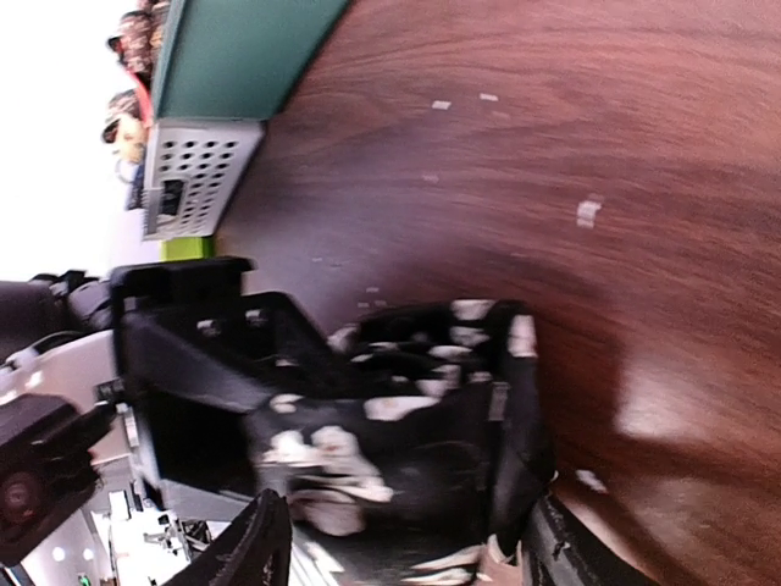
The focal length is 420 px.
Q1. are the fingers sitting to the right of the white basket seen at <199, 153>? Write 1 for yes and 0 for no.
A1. 1

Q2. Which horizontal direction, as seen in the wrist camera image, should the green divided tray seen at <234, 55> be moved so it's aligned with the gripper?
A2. Right.

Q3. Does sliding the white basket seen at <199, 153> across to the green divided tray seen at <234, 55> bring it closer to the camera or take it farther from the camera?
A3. Closer.

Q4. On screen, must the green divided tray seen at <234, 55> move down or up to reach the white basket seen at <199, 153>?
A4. Down.

